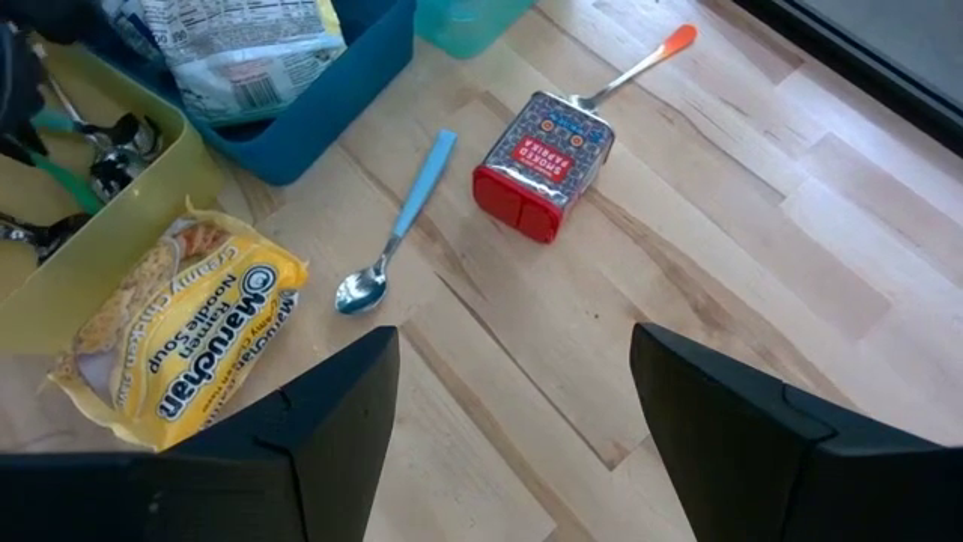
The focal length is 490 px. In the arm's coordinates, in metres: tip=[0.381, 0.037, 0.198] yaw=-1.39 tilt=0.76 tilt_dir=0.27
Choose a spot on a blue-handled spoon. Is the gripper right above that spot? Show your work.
Blue-handled spoon: pixel (363, 288)
Spot straight below the gripper: (524, 426)
Offset right in the image ≈ -0.102 m
Offset up in the image ≈ 0.085 m
Image right, in the arm's axes = (cos(yaw), sin(yaw)) = (cos(-1.39), sin(-1.39)) = (0.180, -0.984)
Image up, in the arm's axes = (-sin(yaw), cos(yaw)) = (0.984, 0.180)
Move = offset right × image right + offset up × image up = -0.102 × (0.180, -0.984) + 0.085 × (0.984, 0.180) = (0.065, 0.116) m
Target = tip + move = (0.381, 0.037) + (0.065, 0.116) = (0.446, 0.153) m
Length of the move = √(0.065² + 0.116²) = 0.133 m
Lined up (within 0.02 m)? 0.133 ≥ 0.02, so no
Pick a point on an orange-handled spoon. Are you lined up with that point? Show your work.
Orange-handled spoon: pixel (680, 39)
Spot straight below the gripper: (524, 426)
Offset right in the image ≈ 0.143 m
Offset up in the image ≈ 0.310 m
Image right, in the arm's axes = (cos(yaw), sin(yaw)) = (cos(-1.39), sin(-1.39)) = (0.180, -0.984)
Image up, in the arm's axes = (-sin(yaw), cos(yaw)) = (0.984, 0.180)
Move = offset right × image right + offset up × image up = 0.143 × (0.180, -0.984) + 0.310 × (0.984, 0.180) = (0.331, -0.085) m
Target = tip + move = (0.381, 0.037) + (0.331, -0.085) = (0.712, -0.048) m
Length of the move = √(0.331² + (-0.085)²) = 0.342 m
Lined up (within 0.02 m)? 0.342 ≥ 0.02, so no
